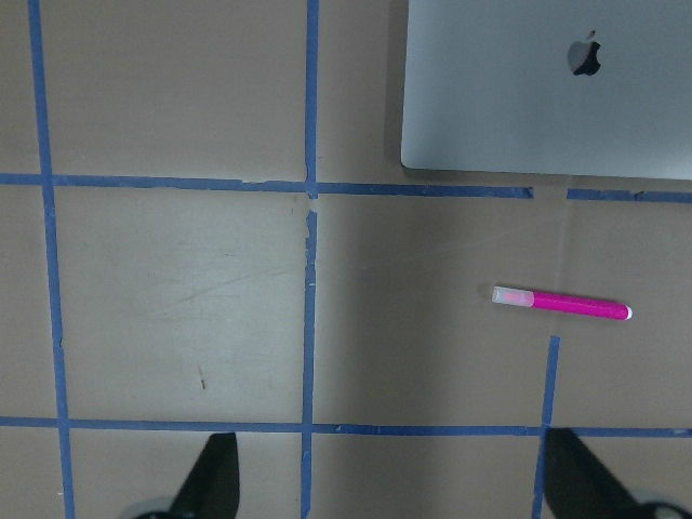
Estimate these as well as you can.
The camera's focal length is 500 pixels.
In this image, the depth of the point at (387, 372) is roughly 0.49 m.
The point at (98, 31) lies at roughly 0.43 m from the camera.
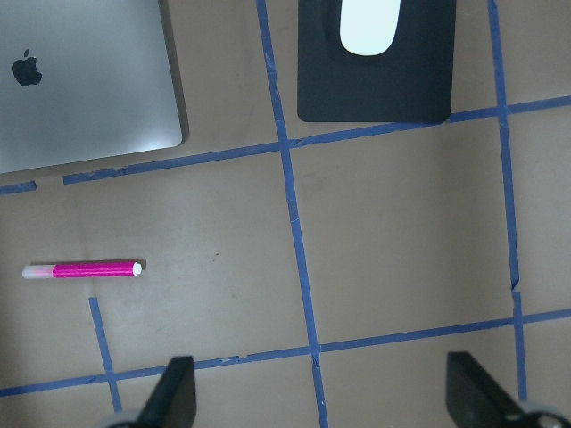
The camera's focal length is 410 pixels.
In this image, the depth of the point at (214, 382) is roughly 0.49 m.
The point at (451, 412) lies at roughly 0.14 m from the camera.
